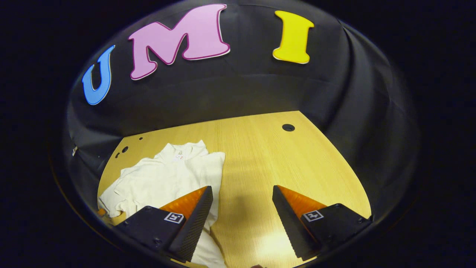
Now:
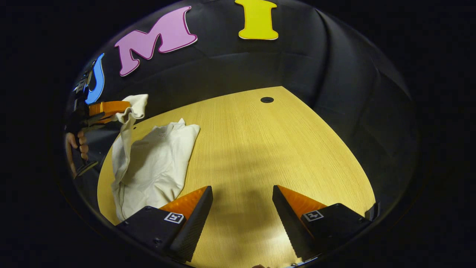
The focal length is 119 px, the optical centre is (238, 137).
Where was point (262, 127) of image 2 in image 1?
[288, 159]
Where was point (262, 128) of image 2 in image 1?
[288, 160]
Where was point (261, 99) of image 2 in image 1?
[283, 127]
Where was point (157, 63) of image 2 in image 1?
[178, 71]
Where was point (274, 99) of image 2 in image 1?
[295, 127]
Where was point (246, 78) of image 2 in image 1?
[269, 101]
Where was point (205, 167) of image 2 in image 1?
[238, 200]
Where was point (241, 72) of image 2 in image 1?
[266, 95]
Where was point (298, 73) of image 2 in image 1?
[317, 99]
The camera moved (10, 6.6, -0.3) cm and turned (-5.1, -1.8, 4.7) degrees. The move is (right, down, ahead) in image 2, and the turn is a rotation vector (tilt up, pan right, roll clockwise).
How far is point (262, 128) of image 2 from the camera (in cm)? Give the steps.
Same point in image 1: (288, 160)
Lens distortion: too large to triangulate
Estimated depth: about 34.5 cm
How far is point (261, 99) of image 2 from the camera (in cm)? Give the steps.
Same point in image 1: (283, 127)
Lens distortion: too large to triangulate
Estimated depth: about 46.8 cm
